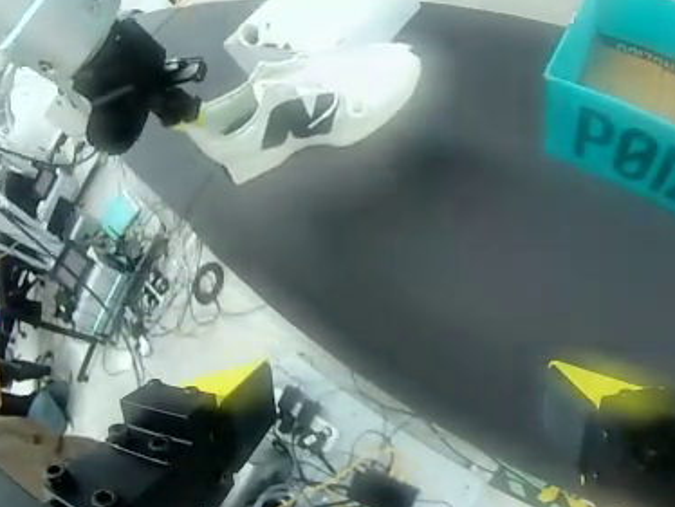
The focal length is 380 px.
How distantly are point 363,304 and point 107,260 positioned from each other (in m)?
1.852

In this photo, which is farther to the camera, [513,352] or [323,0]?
[323,0]

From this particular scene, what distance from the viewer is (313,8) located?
2.324ft

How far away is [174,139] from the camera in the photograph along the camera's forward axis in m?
0.919

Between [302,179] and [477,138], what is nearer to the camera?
[477,138]

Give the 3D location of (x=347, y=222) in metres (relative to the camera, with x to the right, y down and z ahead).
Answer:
(0.015, -0.047, 0.585)

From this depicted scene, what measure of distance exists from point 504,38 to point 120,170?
2.872m

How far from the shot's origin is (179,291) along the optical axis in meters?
1.810

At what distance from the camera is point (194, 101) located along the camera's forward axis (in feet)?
1.250

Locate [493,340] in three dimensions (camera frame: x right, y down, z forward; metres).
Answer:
(0.189, 0.110, 0.435)

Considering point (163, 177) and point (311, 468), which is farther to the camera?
point (311, 468)

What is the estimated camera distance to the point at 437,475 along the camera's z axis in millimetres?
964

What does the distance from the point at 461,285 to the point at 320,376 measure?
0.858 metres

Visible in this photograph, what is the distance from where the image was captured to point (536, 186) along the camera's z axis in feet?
1.546

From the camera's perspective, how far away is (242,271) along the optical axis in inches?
25.54

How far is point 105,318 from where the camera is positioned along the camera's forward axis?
73.37 inches

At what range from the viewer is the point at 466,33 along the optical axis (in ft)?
2.049

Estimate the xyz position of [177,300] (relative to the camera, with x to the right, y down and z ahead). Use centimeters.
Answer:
(-81.1, 23.8, 179.5)

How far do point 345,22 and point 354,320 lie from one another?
0.538 meters

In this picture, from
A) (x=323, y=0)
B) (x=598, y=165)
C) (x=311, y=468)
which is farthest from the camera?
(x=311, y=468)

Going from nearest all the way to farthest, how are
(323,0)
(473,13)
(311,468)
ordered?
(473,13)
(323,0)
(311,468)

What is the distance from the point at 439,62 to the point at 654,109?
1.299ft

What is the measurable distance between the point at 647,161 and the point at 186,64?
20.89 inches
